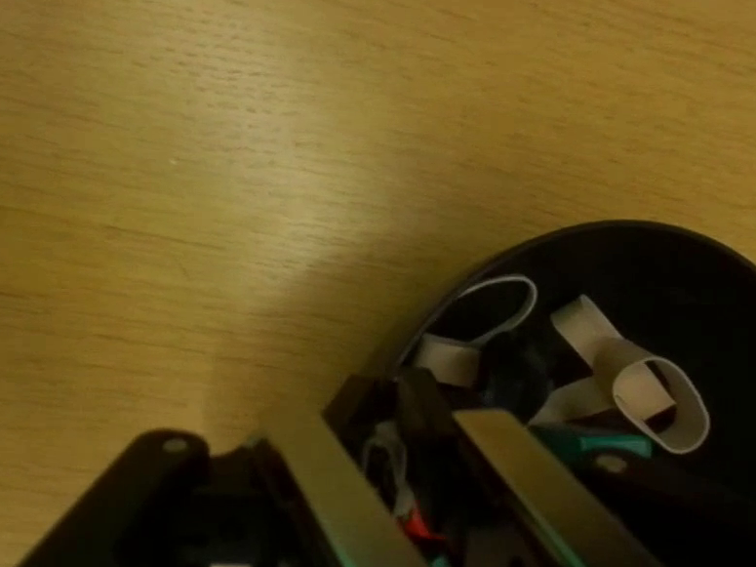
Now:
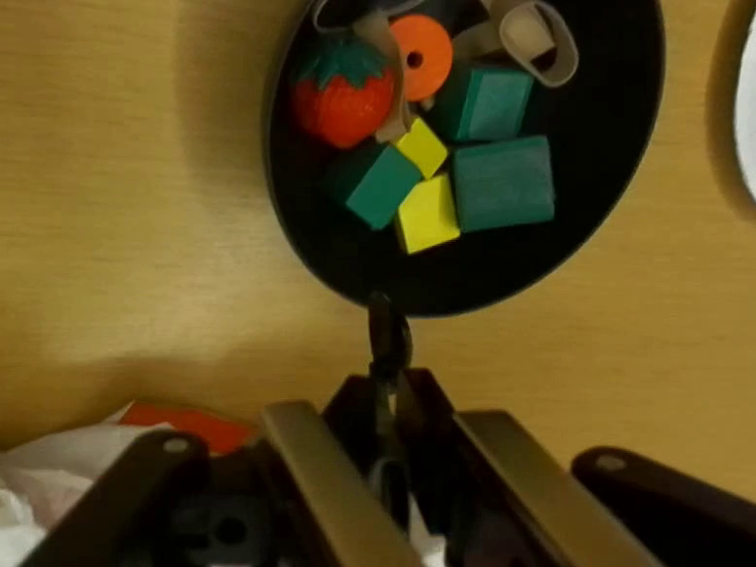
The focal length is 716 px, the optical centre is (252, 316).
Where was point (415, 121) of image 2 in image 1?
hidden
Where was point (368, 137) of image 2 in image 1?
hidden
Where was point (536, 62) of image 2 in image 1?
[651, 422]
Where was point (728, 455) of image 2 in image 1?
out of view
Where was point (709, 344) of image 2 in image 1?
out of view
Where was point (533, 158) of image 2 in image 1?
hidden
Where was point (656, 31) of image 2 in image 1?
out of view
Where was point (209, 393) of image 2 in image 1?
out of view
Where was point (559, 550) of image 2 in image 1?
on the gripper
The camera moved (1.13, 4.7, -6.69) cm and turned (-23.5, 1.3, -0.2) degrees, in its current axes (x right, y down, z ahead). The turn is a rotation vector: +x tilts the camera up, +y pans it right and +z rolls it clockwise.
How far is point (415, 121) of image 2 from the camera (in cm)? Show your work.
Same point in image 1: hidden, so can't triangulate
Depth by eye ≈ 30.6 cm
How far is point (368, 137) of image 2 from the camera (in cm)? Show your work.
Same point in image 1: hidden, so can't triangulate
Depth by eye ≈ 31.0 cm
